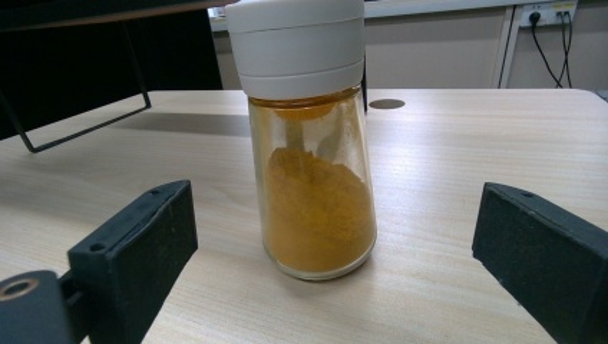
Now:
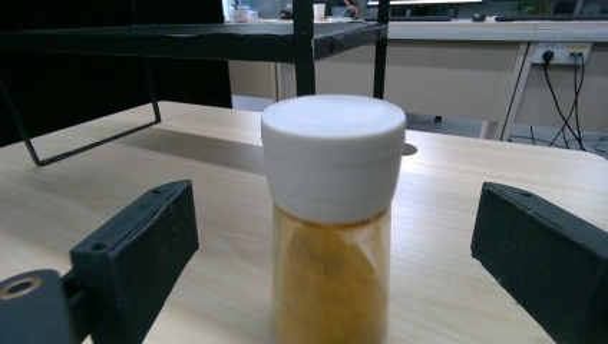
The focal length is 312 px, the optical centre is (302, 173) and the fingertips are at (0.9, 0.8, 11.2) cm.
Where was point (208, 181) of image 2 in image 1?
[200, 147]
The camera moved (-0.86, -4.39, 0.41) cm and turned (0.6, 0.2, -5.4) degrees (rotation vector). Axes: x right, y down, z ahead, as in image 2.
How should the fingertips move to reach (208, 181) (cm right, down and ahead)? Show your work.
Same point in image 1: (200, 147)
Lens distortion: small
Without the rotation = (200, 147) rotated by (-0.6, -0.2, 5.4) degrees = (202, 141)
Disparity in y = 141 − 181 = -40 px
Pixels from centre = 141 − 173 = -32 px
Depth = (focal length × move down − pixels from centre × move ahead) / disparity = (312 × (-4.39) − (-32) × 0.41) / (-40) = (-1369.68 − (-13.12)) / (-40) = -1356.56 / (-40) = 33.9 cm
Right of the camera = (x − centre x) × depth / focal length = (208 − 302) × 33.9 / 312 = -10.2 cm
Down from the camera = (y − centre y) × depth / focal length = (181 − 173) × 33.9 / 312 = 0.9 cm
Offset = (right, down, depth) − fingertips = (-10.2, 0.9, 33.9) − (0.9, 0.8, 11.2) = (-11.1, 0.1, 22.7) cm
Is that point where the fingertips would close? no
